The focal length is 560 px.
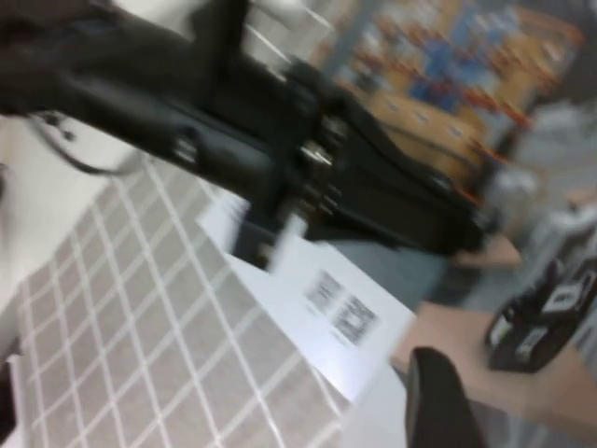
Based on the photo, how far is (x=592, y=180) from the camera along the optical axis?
0.245 meters

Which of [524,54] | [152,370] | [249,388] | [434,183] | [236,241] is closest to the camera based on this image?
[236,241]

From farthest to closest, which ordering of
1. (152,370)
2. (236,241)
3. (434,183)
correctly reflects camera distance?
(152,370) → (434,183) → (236,241)

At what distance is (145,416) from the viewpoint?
1.243 ft

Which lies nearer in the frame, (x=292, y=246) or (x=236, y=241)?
(x=236, y=241)

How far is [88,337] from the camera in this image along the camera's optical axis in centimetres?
46.5

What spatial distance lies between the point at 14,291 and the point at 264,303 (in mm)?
369

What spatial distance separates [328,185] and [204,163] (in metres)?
0.055

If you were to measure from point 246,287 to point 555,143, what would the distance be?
19.9 cm

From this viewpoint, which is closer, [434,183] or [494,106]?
[434,183]

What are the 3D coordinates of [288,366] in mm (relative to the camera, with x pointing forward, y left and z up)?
(318, 4, -73)

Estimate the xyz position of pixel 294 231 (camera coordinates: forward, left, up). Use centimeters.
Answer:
(35.5, 0.1, 0.3)

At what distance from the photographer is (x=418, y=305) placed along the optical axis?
10.96 inches

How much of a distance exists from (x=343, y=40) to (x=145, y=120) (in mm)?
230

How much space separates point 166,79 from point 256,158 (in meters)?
0.046

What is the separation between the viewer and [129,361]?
1.364ft

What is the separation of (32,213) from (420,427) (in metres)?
0.657

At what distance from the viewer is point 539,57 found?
11.20 inches

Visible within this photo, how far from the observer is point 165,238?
453mm

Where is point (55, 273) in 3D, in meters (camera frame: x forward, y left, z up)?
(0.551, 0.233, -0.035)

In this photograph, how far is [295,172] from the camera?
22.4 centimetres

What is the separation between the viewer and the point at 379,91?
35.3 cm

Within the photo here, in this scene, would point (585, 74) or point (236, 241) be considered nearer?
point (236, 241)
